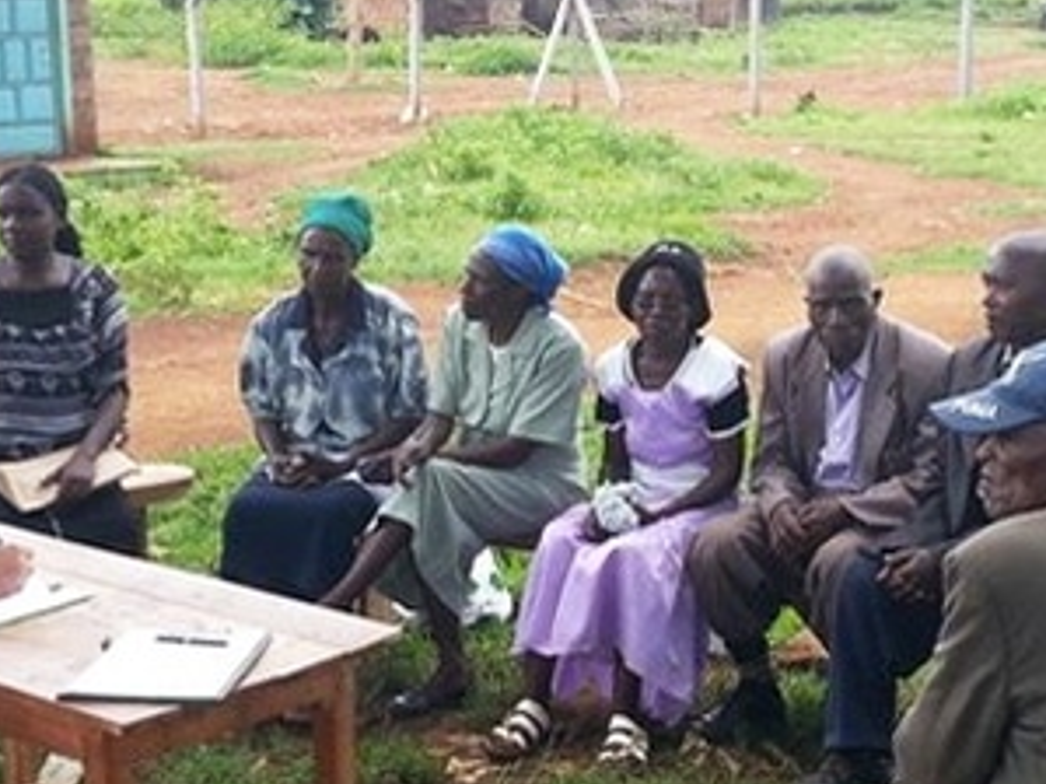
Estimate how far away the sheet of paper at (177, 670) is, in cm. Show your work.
Edge pixels: (59, 696), (269, 637)
True size ≈ 39.4 cm
Apparent size = √((269 - 59)² + (696 - 637)²) = 218 px
Focal length ≈ 2110 px
Distance from the camera = focal length · true size / apparent size = 2110 · 39.4 / 218 = 381.3 cm
